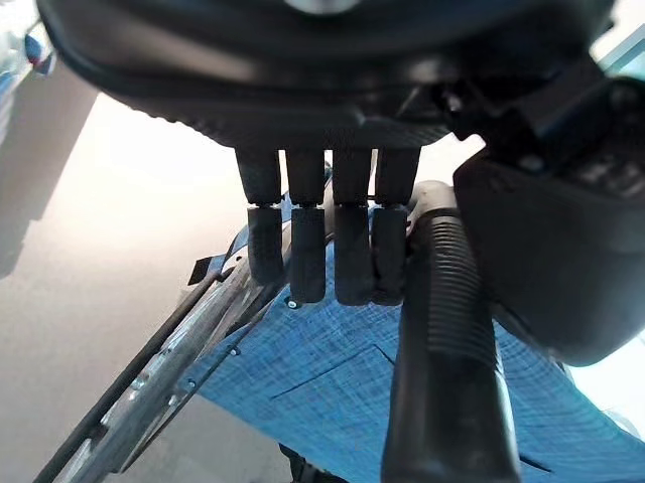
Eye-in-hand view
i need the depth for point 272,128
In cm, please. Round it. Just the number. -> 7
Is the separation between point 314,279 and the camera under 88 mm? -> no
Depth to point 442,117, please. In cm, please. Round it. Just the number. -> 7
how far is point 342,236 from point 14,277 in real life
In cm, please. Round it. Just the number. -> 85
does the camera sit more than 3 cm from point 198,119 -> yes
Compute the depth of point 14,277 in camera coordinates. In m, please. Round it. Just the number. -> 0.63
